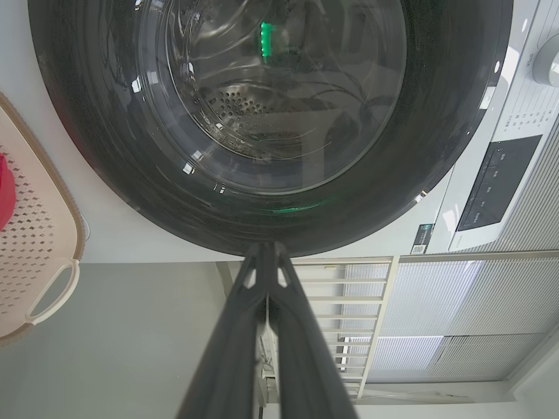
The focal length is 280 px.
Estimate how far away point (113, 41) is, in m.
0.294
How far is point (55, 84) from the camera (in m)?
0.297
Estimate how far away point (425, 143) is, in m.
0.318
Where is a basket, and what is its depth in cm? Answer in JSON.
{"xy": [39, 227], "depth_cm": 41.6}
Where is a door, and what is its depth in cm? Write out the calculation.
Position in the image: (86, 134)
Edge pixels: (65, 128), (476, 128)
Span in pixels = 476 - 65 = 411 px
Real span ~ 45.6 cm
Depth = focal length * real span / span in pixels = 280 * 45.6 / 411 = 31.1 cm
